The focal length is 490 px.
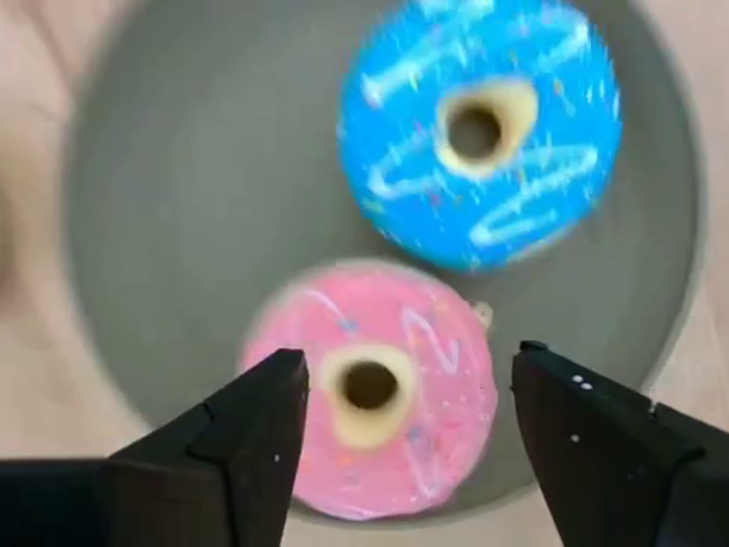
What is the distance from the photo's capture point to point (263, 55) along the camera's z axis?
0.160 meters

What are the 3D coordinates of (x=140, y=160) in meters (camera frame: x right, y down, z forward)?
(-0.075, -0.038, 0.164)

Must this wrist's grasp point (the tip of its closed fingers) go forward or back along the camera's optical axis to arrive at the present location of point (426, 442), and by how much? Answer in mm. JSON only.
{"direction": "forward", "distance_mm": 39}

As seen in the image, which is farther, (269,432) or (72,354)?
(72,354)

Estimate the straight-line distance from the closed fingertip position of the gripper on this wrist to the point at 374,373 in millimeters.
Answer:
46

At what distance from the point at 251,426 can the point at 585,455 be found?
0.051m

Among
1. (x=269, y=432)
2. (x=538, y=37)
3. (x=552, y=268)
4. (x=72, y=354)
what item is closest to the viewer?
(x=269, y=432)

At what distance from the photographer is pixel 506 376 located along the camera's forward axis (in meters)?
0.160

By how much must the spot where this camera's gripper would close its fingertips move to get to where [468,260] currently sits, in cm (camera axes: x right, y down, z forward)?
(2.1, -2.3, 3.7)

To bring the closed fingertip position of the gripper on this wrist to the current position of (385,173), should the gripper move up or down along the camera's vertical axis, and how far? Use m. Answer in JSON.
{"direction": "up", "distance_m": 0.047}

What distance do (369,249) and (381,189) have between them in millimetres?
30

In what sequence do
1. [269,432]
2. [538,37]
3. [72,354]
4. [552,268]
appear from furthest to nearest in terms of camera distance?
1. [72,354]
2. [552,268]
3. [538,37]
4. [269,432]

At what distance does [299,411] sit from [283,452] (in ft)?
0.040

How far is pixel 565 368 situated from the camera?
0.088 m

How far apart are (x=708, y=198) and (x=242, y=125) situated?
159 mm

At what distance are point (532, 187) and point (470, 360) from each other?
0.174 feet

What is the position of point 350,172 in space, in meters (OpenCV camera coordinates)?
(-0.004, -0.030, 0.144)

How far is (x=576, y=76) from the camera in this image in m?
0.135

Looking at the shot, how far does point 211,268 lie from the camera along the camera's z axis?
6.53 inches

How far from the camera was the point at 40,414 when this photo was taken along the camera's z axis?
0.614 ft

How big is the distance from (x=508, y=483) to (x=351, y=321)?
0.259 feet

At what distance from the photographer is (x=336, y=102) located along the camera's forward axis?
0.530 feet

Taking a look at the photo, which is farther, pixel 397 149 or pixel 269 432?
pixel 397 149

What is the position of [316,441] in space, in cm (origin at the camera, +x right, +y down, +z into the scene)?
(-1.5, 5.1, 14.9)

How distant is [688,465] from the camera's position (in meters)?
0.056

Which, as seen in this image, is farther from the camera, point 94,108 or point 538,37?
point 94,108

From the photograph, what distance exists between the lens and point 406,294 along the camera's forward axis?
14.2 cm
